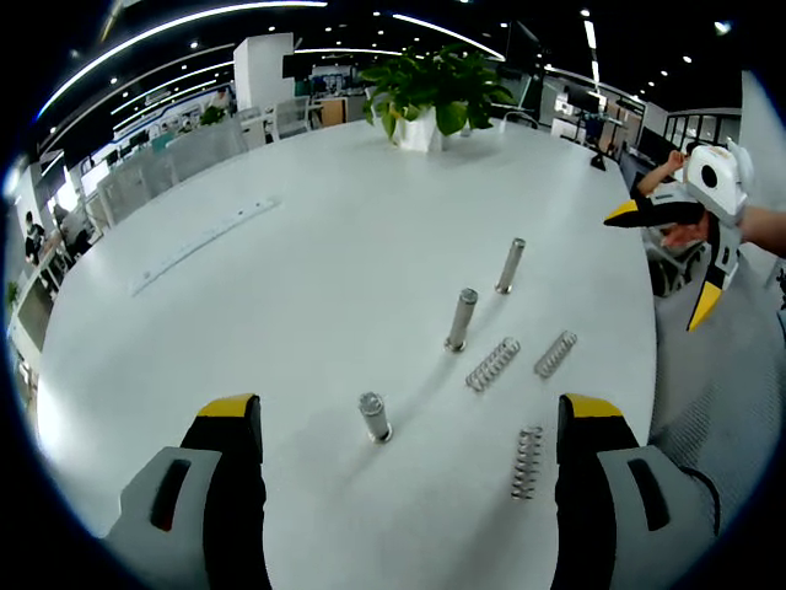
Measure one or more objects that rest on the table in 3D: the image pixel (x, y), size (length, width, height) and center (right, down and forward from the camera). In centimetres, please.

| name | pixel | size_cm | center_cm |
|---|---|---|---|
| silver metal pin | [371, 406] | [1.3, 1.0, 5.9] | [-0.8, 7.1, 13.3] |
| silver metal pin | [455, 342] | [1.4, 1.1, 5.8] | [4.8, 2.2, 17.9] |

